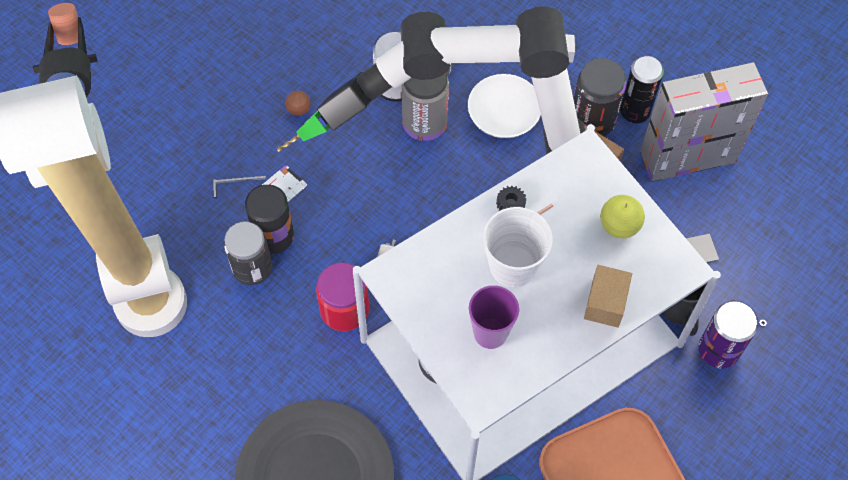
Prompt: What's the camera depth reading for the box located at 608,296?
Response: 1.65 meters

Prompt: What's the camera depth reading for the cup located at 493,315?
Response: 1.68 meters

Prompt: What's the camera depth reading for the can located at 271,216?
Response: 1.92 meters

Prompt: What's the camera depth reading for pixel 746,114?
Response: 1.95 meters

Prompt: What's the camera depth reading for pixel 464,90?
Response: 2.16 meters

Prompt: What's the camera depth reading for pixel 743,192?
Response: 2.08 meters

Prompt: distance camera pixel 550,320
Response: 1.69 meters

Prompt: camera to pixel 337,49 longer than camera to pixel 605,317?
Response: Yes

